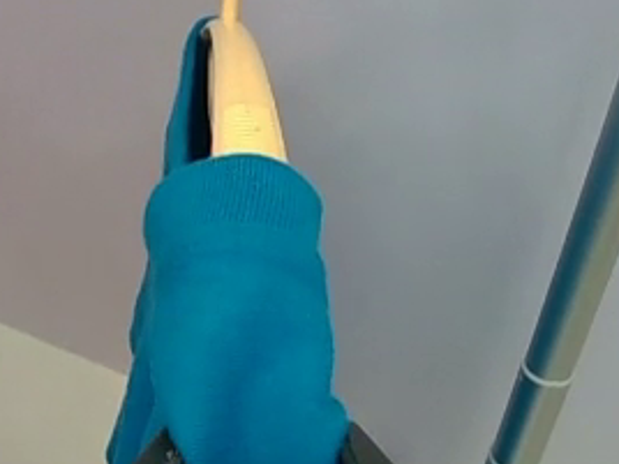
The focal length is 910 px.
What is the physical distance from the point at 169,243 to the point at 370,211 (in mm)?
438

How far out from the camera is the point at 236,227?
145mm

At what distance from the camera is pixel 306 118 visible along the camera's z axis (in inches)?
22.20

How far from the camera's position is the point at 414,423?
0.66 metres

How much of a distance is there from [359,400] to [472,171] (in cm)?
21.6

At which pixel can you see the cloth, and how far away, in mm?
(250, 455), 121 mm

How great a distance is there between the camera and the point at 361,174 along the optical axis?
56.9 cm

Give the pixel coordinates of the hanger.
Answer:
[243, 84]

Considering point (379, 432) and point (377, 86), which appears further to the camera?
point (379, 432)

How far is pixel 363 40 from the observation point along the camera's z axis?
1.714 ft

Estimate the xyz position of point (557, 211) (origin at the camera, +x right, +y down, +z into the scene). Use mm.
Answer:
(142, -11, 531)

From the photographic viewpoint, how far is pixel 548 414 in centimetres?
37.9

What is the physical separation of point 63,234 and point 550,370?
0.45 m

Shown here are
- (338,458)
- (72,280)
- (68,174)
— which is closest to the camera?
(338,458)

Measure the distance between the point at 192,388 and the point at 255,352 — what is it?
0.01 m

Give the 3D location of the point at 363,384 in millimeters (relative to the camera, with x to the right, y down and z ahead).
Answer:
(40, 113, 661)

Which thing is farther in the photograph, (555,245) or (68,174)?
(68,174)

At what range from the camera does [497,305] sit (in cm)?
58.0

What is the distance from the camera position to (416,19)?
504 millimetres
